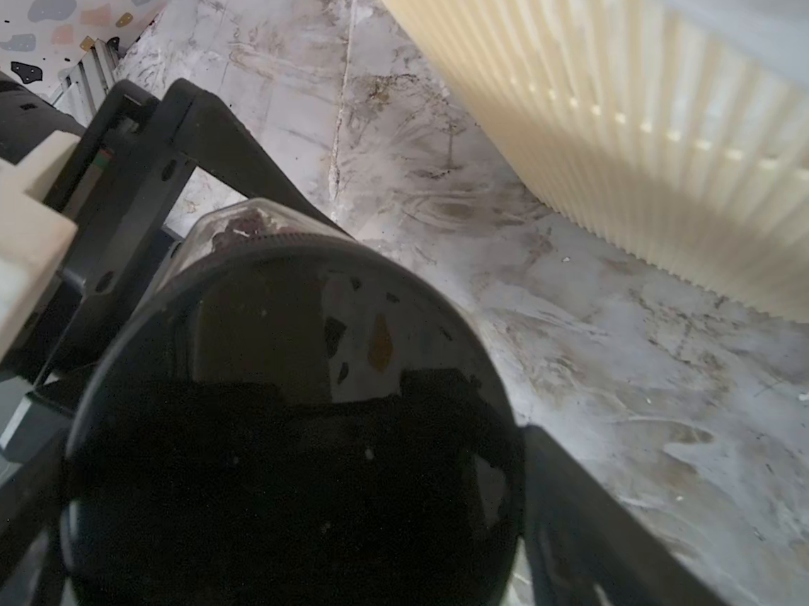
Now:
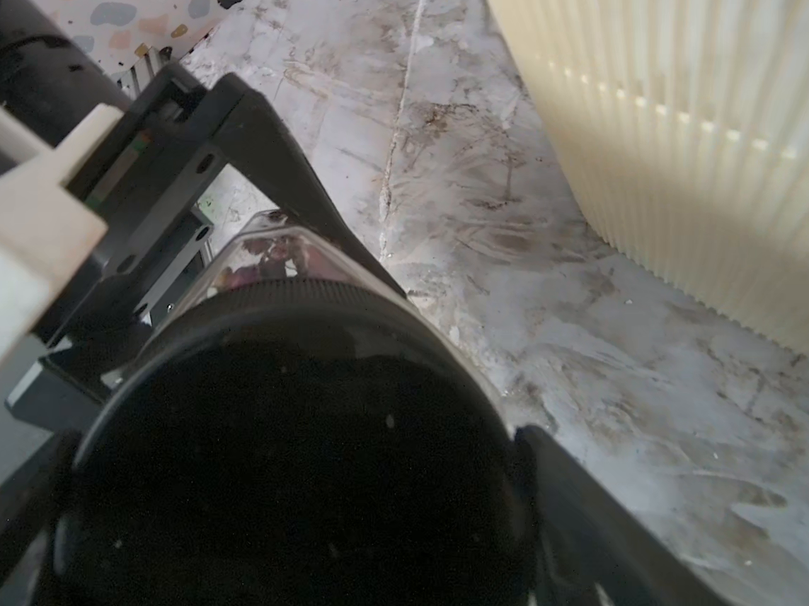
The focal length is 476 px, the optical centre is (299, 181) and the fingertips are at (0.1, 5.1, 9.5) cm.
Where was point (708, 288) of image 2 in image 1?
[634, 241]
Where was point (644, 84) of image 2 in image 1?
[509, 66]
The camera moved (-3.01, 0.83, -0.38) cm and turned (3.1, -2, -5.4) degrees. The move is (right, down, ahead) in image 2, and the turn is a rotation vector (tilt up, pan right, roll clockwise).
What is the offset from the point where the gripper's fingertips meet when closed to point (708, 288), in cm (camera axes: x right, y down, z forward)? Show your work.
Same point in image 1: (634, 241)
Lens distortion: small
Corrected for the turn = (634, 241) rotated by (-3.1, 2, 5.4) degrees = (654, 303)
Shift in x = 654 - 708 = -54 px
Pixels from centre = 654 - 299 = 355 px
Depth = (focal length * move right - pixels from centre * move ahead) / shift = (476 * (-3.01) - 355 * (-0.38)) / (-54) = (-1432.76 - (-134.9)) / (-54) = -1297.86 / (-54) = 24.0 cm
Right of the camera: about 20.7 cm
Down from the camera: about 5.1 cm
Offset = (right, down, depth) - fingertips = (20.7, 5.1, 24.0) - (0.1, 5.1, 9.5) = (20.6, 0.0, 14.5) cm
If I closed now, would that point be between the fingertips? no
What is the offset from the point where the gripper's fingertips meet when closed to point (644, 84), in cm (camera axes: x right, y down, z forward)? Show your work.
Same point in image 1: (509, 66)
Lens distortion: small
Corrected for the turn = (509, 66) rotated by (-3.1, 2, 5.4) degrees = (536, 112)
Shift in x = 536 - 644 = -108 px
Pixels from centre = 536 - 299 = 237 px
Depth = (focal length * move right - pixels from centre * move ahead) / shift = (476 * (-3.01) - 237 * (-0.38)) / (-108) = (-1432.76 - (-90.06)) / (-108) = -1342.7 / (-108) = 12.4 cm
Right of the camera = (x - centre x) * depth / focal length = (644 - 299) * 12.4 / 476 = 9.0 cm
Down from the camera = (y - centre y) * depth / focal length = (84 - 181) * 12.4 / 476 = -2.5 cm
Offset = (right, down, depth) - fingertips = (9.0, -2.5, 12.4) - (0.1, 5.1, 9.5) = (8.9, -7.6, 2.9) cm
If I closed now, would that point be between the fingertips? no
